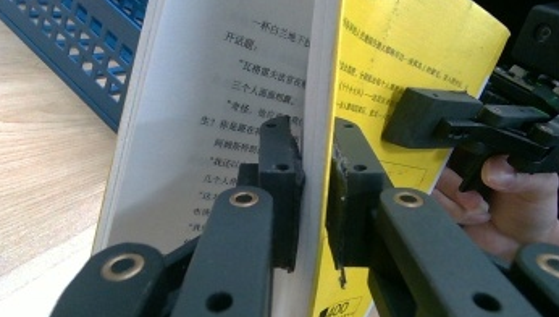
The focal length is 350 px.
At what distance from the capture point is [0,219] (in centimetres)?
19.8

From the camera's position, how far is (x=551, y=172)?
0.169 m

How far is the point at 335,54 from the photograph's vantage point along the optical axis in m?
0.086

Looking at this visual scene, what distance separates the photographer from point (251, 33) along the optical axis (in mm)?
120

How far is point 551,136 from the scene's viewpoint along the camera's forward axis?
14.6 cm

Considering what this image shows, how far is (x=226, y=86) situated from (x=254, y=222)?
69 millimetres

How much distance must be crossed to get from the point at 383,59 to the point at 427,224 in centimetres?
8.4

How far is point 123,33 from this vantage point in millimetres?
248

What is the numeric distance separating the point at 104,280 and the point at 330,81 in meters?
0.064

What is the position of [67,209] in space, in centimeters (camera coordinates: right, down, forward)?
(-13.3, 3.2, 22.1)

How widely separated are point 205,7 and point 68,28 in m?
0.235

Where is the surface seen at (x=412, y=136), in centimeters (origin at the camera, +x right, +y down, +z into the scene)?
(5.6, -0.9, 14.5)

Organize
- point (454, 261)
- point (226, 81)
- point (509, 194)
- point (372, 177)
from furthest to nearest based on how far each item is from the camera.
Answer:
point (509, 194)
point (226, 81)
point (372, 177)
point (454, 261)

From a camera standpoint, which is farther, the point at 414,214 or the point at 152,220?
the point at 152,220

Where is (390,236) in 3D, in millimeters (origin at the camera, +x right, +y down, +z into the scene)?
(21, 15, 68)

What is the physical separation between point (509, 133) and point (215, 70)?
127mm

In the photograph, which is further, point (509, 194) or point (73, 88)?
point (73, 88)

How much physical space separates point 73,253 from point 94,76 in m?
0.147

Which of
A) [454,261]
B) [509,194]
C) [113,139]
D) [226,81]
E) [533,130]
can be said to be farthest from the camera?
[113,139]

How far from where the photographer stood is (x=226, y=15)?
0.114m

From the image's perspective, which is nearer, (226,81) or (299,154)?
(299,154)

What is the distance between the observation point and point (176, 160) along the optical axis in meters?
0.124

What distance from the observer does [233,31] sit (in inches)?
4.60
